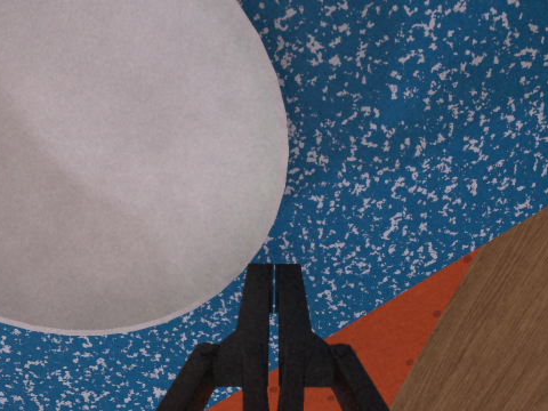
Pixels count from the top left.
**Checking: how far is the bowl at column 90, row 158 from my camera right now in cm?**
18.6

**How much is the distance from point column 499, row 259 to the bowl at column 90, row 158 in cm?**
118.9

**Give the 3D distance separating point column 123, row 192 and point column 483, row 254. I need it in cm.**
112.9

